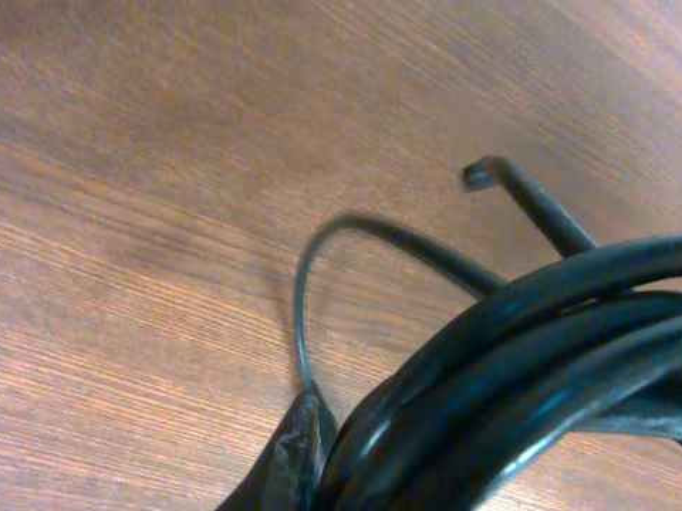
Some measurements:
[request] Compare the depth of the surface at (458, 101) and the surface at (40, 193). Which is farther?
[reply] The surface at (458, 101)
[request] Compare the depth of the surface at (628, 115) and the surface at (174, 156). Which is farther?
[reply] The surface at (628, 115)
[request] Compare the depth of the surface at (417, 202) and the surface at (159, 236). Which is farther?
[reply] The surface at (417, 202)
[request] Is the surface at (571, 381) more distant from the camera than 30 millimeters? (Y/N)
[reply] Y
